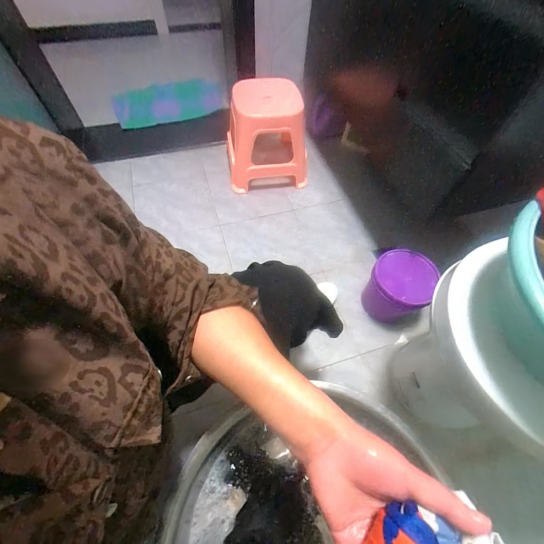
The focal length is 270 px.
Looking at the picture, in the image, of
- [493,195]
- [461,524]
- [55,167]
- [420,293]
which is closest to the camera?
[55,167]

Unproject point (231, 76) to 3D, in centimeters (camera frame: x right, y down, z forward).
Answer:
(-20.5, -97.7, 136.3)

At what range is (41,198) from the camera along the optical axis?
0.555ft

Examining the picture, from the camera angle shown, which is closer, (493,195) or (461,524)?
(461,524)

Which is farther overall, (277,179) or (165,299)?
(277,179)

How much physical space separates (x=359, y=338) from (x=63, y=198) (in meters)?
0.818

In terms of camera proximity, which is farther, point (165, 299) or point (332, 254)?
point (332, 254)

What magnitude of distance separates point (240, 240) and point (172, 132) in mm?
771

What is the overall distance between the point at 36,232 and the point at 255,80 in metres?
1.009

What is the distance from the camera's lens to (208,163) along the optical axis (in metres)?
1.126

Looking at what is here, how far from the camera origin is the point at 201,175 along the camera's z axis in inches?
44.51

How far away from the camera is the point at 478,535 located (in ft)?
0.682

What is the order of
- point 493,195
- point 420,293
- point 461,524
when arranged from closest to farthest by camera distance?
1. point 461,524
2. point 420,293
3. point 493,195

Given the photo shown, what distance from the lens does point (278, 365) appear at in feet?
0.972

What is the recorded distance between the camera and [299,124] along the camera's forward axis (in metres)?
0.914

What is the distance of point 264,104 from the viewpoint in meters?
1.026

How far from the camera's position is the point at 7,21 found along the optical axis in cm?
74.3

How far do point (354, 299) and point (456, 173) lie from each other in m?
0.550

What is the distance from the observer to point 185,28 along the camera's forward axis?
1.558 metres

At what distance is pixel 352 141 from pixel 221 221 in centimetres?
64.8

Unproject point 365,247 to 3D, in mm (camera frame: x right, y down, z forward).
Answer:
(362, -94, 1049)

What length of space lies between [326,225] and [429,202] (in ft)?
1.261

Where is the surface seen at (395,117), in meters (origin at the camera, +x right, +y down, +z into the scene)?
(0.433, -0.541, 0.955)
